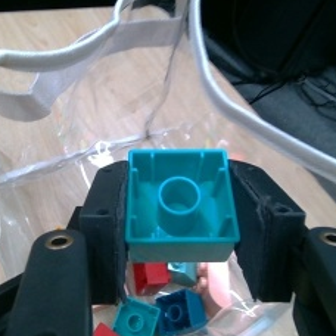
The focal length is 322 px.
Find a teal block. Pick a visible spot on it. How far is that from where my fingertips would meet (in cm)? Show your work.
Where the fingertips would meet: at (176, 182), depth ≈ 11.2 cm
Teal block: at (180, 196), depth ≈ 9.7 cm
Forward = object depth - fingertip depth = 9.7 - 11.2 = -1.5 cm
Right of the fingertips ≈ 0.0 cm
Down from the fingertips ≈ 0.3 cm
Total distance = sqrt(forward^2 + right^2 + down^2) = sqrt((-1.5)^2 + 0.0^2 + 0.3^2) = 1.5 cm
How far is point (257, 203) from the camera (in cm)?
7.7
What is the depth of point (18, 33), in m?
0.459
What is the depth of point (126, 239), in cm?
8.3
